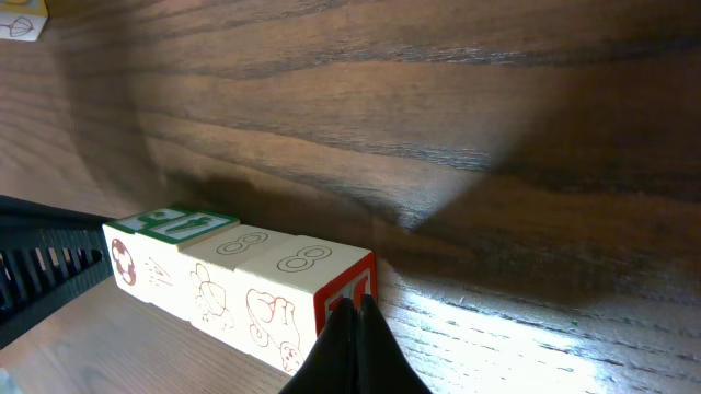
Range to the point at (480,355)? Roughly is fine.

Roughly 10cm

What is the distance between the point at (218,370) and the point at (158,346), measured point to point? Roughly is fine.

Roughly 7cm

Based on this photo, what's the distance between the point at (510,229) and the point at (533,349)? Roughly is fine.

Roughly 3cm

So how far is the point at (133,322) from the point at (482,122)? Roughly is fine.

Roughly 26cm

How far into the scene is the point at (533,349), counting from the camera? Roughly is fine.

Roughly 9cm

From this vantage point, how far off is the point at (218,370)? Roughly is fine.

Roughly 19cm

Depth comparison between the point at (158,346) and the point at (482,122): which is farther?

The point at (158,346)

